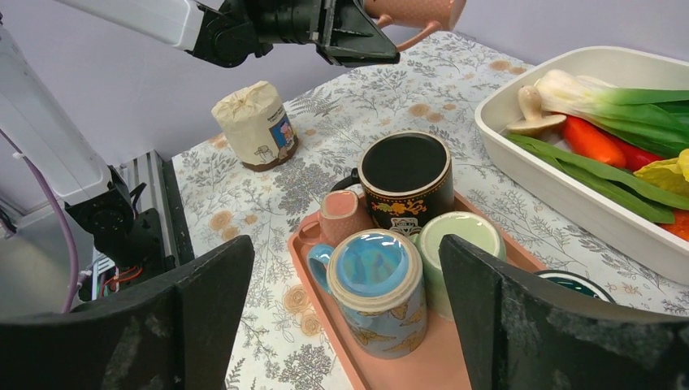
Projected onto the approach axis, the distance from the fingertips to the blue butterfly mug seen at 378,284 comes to 49 millimetres.
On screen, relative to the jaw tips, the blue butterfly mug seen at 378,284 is lower.
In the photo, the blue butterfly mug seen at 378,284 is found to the right of the gripper.
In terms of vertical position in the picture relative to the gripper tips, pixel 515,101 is further up.
